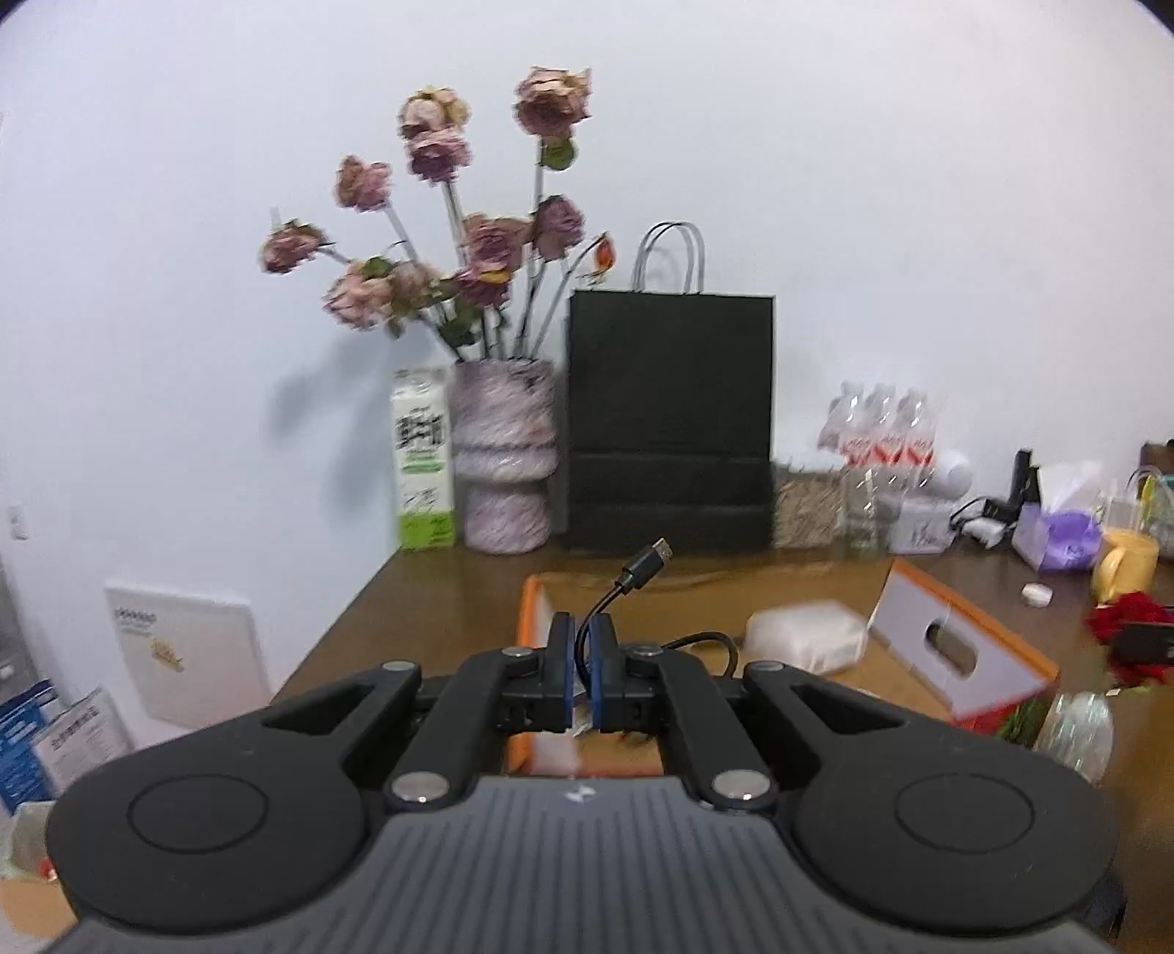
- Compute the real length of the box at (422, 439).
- Around 23.3 cm long.
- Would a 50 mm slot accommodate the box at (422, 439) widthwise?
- No
